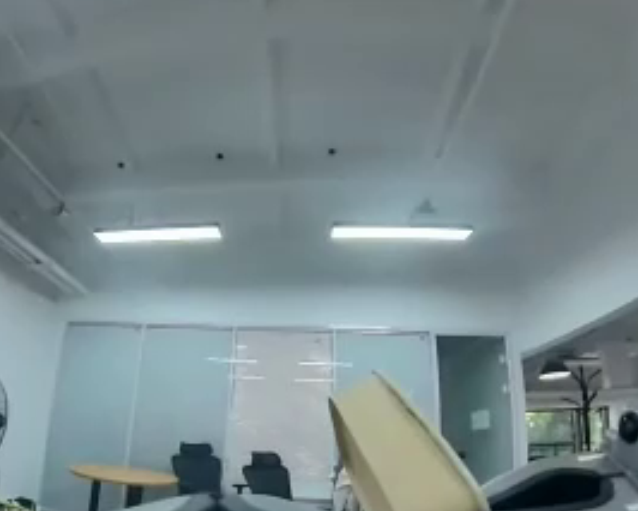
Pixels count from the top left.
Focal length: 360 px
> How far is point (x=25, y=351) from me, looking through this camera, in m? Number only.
3.161
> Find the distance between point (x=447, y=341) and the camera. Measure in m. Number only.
4.449
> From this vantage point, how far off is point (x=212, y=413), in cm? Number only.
356.7
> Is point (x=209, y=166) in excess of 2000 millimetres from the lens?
yes
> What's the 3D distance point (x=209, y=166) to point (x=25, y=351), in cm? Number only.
303.0
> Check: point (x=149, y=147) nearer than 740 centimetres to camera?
yes
